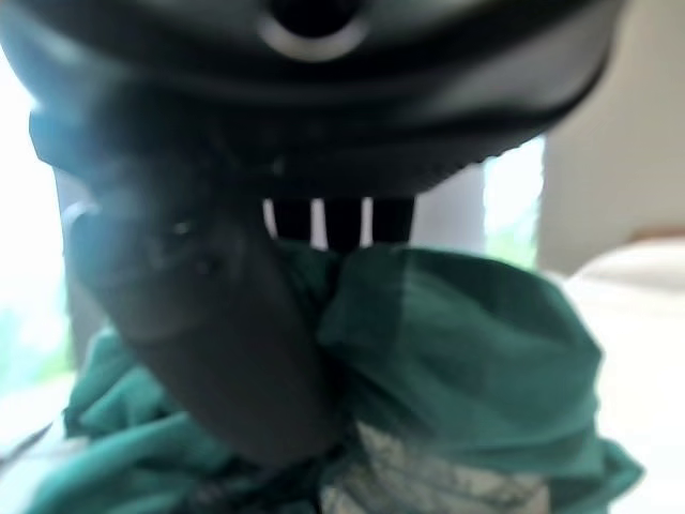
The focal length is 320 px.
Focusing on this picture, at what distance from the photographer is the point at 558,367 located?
90 mm

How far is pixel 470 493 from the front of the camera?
4.32 inches

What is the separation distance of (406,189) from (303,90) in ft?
0.118

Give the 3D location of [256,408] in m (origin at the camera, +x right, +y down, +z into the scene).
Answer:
(-0.020, 0.033, 0.077)

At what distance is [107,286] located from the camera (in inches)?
2.28

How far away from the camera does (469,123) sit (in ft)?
0.179

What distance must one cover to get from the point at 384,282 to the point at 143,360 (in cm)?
6.0

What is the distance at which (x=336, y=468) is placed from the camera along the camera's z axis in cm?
10.3

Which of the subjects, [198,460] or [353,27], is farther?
[198,460]

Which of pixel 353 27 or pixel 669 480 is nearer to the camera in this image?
pixel 353 27

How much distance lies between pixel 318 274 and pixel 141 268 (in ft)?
0.160

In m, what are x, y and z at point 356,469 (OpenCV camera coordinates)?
(0.005, 0.064, 0.102)

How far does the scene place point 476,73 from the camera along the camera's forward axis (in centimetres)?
4.7

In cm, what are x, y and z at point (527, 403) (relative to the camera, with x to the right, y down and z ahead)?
(5.0, 3.7, 8.7)

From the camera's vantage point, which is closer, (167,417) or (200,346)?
(200,346)

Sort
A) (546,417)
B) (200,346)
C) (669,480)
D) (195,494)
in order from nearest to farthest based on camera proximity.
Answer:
(200,346), (546,417), (195,494), (669,480)

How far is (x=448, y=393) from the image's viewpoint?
88mm

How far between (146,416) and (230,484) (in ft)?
0.130

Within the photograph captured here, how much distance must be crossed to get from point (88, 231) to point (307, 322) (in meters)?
0.049

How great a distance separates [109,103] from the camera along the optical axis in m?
0.049

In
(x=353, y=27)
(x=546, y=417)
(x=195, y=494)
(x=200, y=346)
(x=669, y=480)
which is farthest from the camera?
(x=669, y=480)

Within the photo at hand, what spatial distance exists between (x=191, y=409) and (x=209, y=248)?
4.1 centimetres

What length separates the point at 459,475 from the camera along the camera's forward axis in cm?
10.6
